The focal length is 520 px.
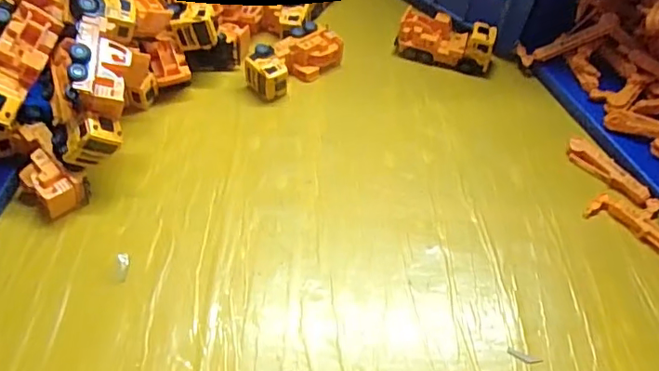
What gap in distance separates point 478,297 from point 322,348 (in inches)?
5.11

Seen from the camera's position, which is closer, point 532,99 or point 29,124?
point 29,124

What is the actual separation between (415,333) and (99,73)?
0.31m

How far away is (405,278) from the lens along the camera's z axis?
1.373 feet

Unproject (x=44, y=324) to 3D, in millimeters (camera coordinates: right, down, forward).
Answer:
(-211, 103, 381)

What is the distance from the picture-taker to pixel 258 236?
437mm

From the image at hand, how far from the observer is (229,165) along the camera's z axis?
19.10 inches

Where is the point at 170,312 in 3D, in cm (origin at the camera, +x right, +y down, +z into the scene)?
(-11.9, 9.6, 38.9)

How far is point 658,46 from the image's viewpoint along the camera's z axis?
540mm

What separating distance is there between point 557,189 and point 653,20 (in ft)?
0.61

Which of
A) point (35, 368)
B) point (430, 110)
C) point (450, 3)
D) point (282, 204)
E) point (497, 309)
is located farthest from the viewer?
point (450, 3)

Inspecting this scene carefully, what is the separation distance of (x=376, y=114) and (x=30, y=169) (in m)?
0.32

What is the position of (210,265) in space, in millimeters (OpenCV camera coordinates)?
(-96, 64, 418)

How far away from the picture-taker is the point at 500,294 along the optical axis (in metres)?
0.41

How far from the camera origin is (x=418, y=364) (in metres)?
0.38

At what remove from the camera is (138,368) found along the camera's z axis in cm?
36.3

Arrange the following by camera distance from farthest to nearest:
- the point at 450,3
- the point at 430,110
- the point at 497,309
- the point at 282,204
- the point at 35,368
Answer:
1. the point at 450,3
2. the point at 430,110
3. the point at 282,204
4. the point at 497,309
5. the point at 35,368

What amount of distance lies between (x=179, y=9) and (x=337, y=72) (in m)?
0.17

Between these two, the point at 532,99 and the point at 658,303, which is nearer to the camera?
the point at 658,303

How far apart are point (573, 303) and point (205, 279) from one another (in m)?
0.29

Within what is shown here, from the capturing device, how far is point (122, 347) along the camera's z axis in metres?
0.37

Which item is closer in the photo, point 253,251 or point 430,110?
point 253,251

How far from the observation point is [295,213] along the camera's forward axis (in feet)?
1.49
